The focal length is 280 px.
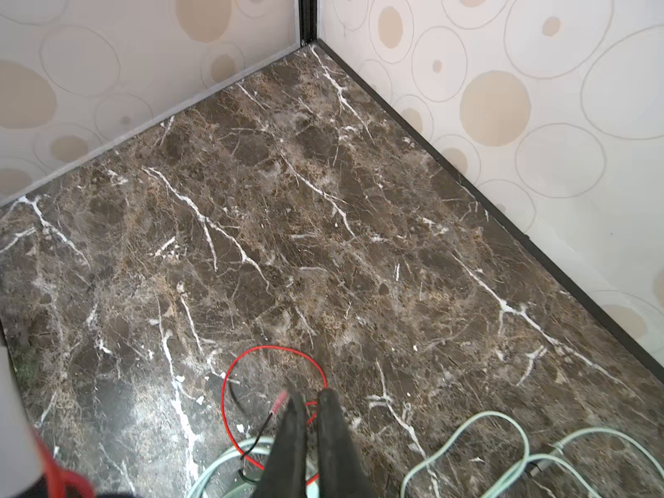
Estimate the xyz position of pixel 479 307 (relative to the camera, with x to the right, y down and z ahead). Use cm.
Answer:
(21.5, 8.0, 42.8)

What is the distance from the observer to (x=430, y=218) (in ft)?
1.556

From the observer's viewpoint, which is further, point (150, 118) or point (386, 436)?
point (150, 118)

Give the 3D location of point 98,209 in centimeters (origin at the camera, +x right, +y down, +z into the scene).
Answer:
(-39.2, -6.2, 43.9)

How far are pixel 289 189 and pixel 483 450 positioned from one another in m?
0.435

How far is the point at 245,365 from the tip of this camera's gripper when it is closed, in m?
0.319

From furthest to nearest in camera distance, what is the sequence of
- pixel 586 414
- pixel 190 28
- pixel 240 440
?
pixel 190 28 > pixel 586 414 > pixel 240 440

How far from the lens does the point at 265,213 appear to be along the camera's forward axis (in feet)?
1.498

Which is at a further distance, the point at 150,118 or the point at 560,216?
the point at 150,118

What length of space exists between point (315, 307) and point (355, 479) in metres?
0.353

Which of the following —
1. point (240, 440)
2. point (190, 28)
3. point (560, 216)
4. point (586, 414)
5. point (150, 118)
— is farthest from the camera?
point (150, 118)

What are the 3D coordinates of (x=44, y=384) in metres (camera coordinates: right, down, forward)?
(-0.387, 0.170, 0.349)

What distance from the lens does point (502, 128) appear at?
43.9 cm

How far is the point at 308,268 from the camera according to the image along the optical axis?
430 millimetres

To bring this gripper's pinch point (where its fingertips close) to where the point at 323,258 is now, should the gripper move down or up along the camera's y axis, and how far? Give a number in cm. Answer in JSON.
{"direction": "up", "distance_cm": 3.6}

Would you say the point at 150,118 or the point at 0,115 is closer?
the point at 0,115

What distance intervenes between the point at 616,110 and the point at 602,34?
77 millimetres

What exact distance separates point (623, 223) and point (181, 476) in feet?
2.069

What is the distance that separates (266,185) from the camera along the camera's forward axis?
1.560 feet

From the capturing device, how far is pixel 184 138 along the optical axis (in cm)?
49.9

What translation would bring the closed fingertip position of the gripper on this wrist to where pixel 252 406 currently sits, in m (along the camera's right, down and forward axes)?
(-0.096, 0.143, 0.265)

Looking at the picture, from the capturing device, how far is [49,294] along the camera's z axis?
38.8cm

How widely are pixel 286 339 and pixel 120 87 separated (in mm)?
519

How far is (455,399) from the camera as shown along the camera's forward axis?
15.06 inches

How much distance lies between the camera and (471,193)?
0.500m

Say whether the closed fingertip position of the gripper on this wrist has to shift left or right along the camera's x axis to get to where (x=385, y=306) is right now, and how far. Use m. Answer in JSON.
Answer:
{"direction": "right", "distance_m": 0.085}

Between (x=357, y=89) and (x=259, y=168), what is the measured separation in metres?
0.256
